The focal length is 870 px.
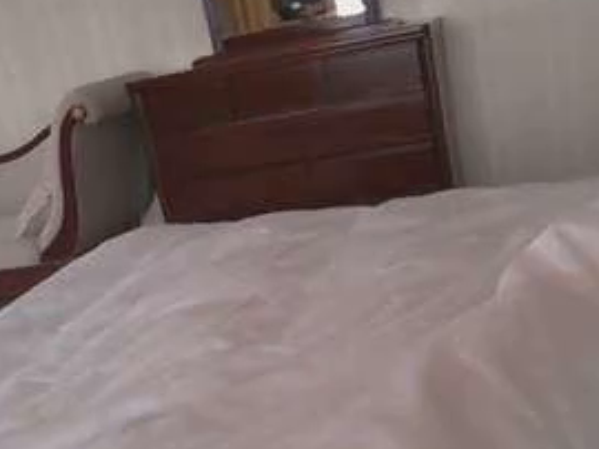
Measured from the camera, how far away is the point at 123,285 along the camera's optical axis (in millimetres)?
1492

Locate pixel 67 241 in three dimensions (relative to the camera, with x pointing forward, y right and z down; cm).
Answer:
(330.3, -86.7, 7.0)

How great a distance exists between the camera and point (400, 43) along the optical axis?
3119 millimetres

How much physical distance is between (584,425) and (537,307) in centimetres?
8.5

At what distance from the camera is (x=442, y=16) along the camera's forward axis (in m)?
3.513

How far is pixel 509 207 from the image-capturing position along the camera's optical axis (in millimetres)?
1490

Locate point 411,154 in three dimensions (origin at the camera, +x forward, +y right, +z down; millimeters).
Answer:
(3197, 408, -246)

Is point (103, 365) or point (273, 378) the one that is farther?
point (103, 365)

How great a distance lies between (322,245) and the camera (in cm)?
148.7

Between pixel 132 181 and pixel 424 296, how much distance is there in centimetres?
263.9

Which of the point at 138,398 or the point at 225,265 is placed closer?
the point at 138,398

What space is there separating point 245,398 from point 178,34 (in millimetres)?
3023

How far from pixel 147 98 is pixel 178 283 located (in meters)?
2.053

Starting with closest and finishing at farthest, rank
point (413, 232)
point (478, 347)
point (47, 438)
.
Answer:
point (478, 347) → point (47, 438) → point (413, 232)

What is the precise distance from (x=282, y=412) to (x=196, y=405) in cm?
11.1

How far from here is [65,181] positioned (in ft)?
10.627

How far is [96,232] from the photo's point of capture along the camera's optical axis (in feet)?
11.174

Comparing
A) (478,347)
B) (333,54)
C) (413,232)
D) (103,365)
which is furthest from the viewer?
(333,54)

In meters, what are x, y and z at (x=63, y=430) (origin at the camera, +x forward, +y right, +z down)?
(0.955, -0.263, 0.229)

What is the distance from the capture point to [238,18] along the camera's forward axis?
12.018ft

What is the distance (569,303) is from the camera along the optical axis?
0.437 m

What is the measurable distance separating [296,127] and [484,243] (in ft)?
6.569

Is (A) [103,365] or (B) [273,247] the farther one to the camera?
(B) [273,247]
